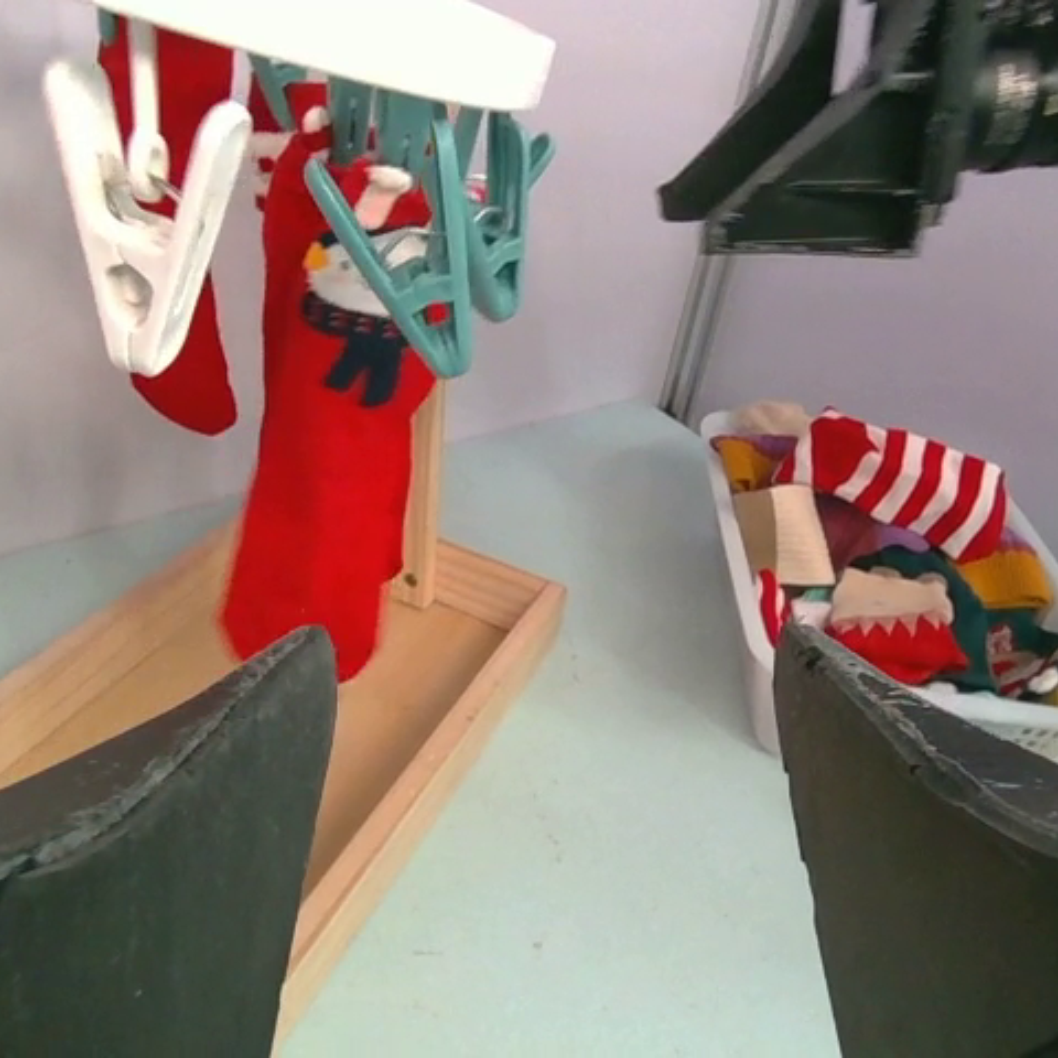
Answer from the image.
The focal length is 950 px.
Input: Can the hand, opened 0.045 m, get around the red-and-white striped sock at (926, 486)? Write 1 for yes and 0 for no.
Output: 0
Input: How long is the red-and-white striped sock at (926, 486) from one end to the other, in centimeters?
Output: About 15.7 cm.
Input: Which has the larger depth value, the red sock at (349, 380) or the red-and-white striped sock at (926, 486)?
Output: The red-and-white striped sock.
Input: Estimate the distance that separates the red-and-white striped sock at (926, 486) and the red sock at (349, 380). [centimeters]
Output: About 44.4 cm.
